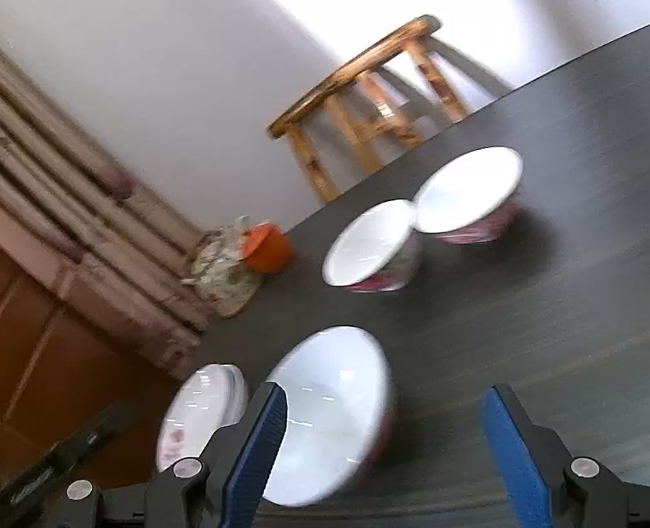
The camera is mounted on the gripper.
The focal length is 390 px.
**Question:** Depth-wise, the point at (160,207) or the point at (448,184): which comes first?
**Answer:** point at (448,184)

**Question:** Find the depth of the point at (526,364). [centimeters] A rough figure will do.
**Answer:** 24

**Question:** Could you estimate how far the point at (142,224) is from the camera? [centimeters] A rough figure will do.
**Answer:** 108

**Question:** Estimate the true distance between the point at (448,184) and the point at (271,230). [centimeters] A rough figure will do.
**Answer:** 34

